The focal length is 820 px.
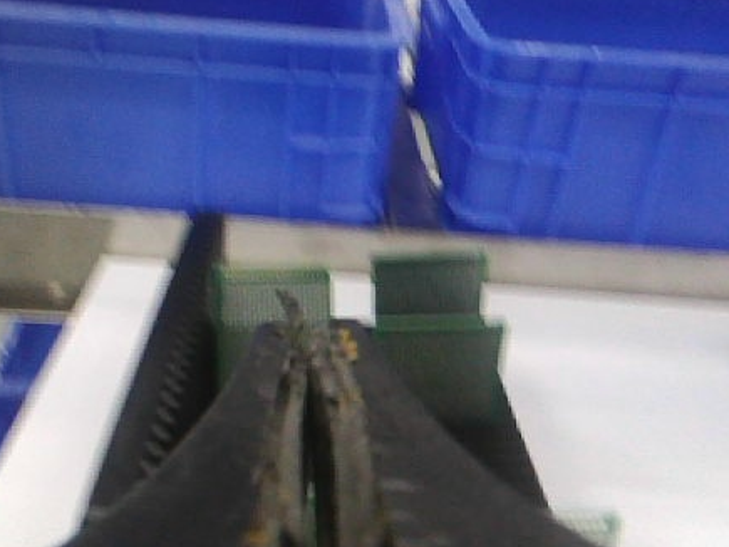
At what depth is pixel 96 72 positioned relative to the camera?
0.533 meters

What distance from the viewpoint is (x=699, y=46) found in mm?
792

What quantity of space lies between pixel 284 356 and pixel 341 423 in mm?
15

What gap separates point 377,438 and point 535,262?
55.1 cm

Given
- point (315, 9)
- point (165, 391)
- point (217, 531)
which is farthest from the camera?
point (315, 9)

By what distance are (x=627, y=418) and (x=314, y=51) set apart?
29.6 centimetres

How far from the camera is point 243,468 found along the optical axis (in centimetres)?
7.7

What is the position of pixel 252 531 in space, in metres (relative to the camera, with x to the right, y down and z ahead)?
(-0.009, 0.020, 0.066)

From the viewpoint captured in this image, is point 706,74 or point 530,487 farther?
point 706,74

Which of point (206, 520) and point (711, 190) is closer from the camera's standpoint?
point (206, 520)

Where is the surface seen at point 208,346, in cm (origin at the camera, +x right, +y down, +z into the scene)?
(-7.2, 3.4, 38.2)

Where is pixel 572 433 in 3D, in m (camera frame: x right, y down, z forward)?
(0.118, 0.090, 0.495)

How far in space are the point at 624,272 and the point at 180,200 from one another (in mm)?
330

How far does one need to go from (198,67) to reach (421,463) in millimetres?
493

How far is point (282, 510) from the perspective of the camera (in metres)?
0.073

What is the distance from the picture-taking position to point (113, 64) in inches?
20.83

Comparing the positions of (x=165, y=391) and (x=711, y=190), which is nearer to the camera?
(x=165, y=391)

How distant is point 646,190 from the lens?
1.973 ft

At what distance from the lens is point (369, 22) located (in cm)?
70.2

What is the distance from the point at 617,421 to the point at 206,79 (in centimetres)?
33.2

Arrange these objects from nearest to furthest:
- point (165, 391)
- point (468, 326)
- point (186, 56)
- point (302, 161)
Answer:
1. point (165, 391)
2. point (468, 326)
3. point (186, 56)
4. point (302, 161)

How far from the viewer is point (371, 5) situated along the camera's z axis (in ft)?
2.293

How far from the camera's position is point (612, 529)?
283mm
